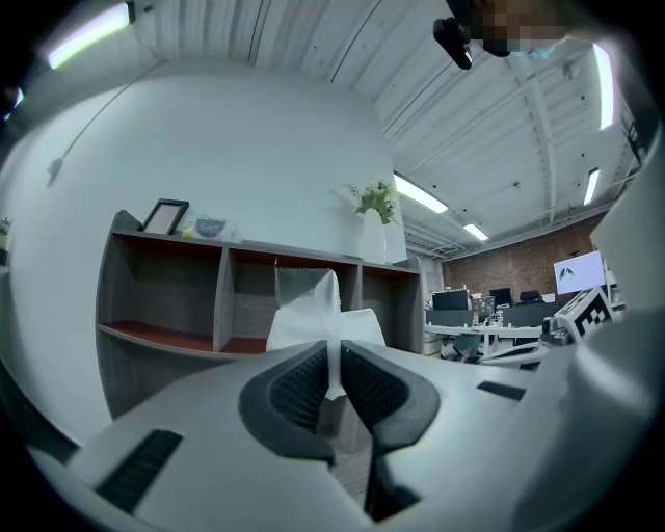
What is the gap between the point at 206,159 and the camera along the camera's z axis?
39.1 centimetres

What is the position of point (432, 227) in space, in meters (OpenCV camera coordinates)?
(2.304, -0.925, 3.267)

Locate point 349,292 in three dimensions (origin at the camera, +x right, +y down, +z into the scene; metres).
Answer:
(0.041, 0.069, 0.411)

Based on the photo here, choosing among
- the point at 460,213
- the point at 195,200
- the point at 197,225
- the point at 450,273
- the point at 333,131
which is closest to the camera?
the point at 197,225

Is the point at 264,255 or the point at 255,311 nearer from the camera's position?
the point at 264,255

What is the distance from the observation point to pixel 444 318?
6.863 ft

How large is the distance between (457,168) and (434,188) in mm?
518

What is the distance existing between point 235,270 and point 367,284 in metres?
0.41

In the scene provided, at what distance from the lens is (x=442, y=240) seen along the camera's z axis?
377.0cm

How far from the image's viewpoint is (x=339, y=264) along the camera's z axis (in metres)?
0.39

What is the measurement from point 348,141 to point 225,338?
958mm

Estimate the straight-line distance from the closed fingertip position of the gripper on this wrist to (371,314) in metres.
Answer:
0.05

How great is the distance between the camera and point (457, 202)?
7.869 feet

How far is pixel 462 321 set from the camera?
5.960 ft

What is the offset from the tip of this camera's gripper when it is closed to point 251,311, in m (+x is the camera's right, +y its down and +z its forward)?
(-0.226, 0.066, 0.271)

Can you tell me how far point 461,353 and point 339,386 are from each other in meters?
3.08

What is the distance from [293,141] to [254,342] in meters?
0.74

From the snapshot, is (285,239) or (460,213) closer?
(285,239)

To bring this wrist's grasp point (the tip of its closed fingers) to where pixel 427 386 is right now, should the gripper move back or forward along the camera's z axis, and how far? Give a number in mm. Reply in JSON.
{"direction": "back", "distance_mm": 66}

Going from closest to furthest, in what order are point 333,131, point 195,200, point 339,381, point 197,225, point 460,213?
point 339,381 < point 197,225 < point 195,200 < point 333,131 < point 460,213

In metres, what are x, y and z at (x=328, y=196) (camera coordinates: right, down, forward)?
(-0.020, -0.262, 0.560)

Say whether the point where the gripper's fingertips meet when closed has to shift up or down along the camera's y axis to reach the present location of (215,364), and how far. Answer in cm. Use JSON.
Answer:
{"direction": "down", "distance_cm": 19.7}

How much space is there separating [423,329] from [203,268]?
67.7 cm

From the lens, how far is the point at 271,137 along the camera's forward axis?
0.51 meters

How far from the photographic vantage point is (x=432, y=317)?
227.6 cm

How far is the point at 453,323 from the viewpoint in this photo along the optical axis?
6.369 ft

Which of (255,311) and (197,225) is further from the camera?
(255,311)
